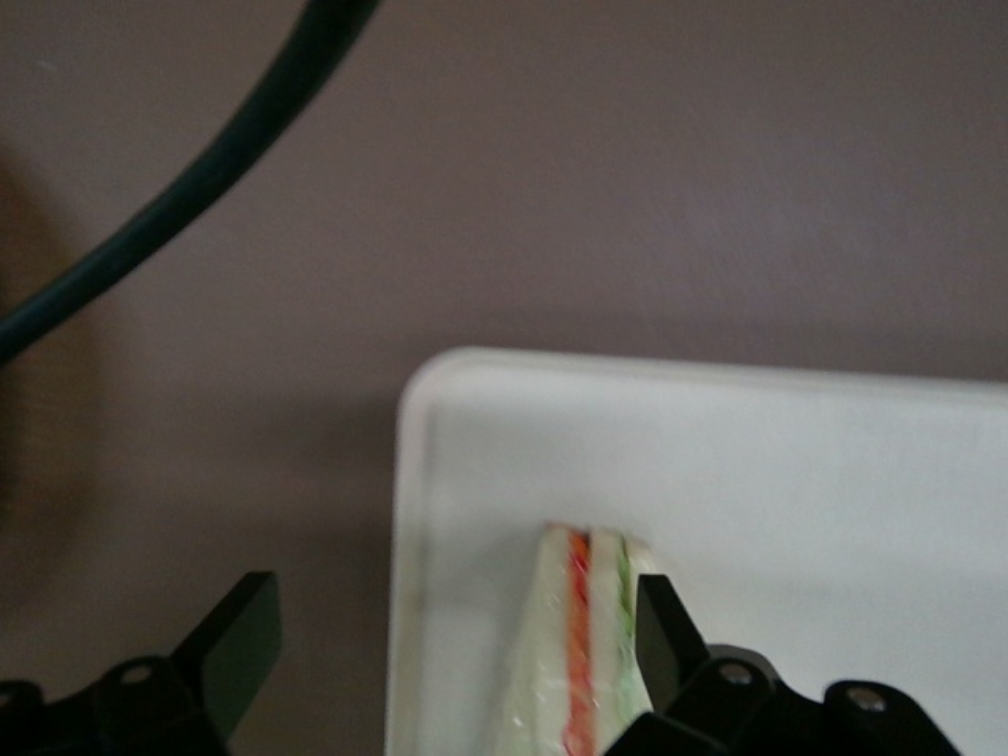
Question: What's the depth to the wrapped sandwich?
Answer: 24 cm

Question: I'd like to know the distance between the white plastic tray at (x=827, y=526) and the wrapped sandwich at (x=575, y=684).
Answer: 12 cm

